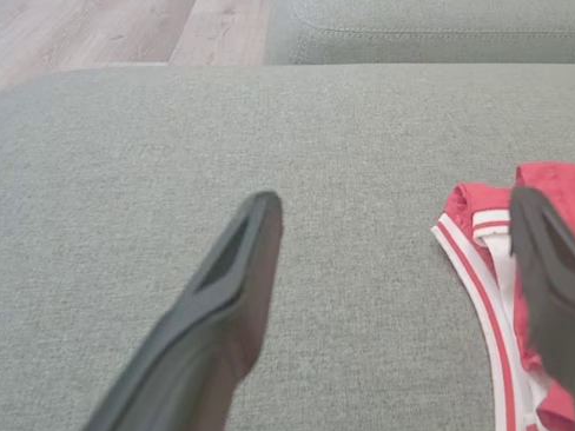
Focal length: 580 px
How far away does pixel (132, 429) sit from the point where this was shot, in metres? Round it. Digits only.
0.07
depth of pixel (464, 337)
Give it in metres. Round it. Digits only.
0.25
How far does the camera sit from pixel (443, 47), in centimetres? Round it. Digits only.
64
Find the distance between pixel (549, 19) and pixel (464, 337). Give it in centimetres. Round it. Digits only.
54
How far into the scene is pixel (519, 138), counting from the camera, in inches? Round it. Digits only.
14
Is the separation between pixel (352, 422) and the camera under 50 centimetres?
yep
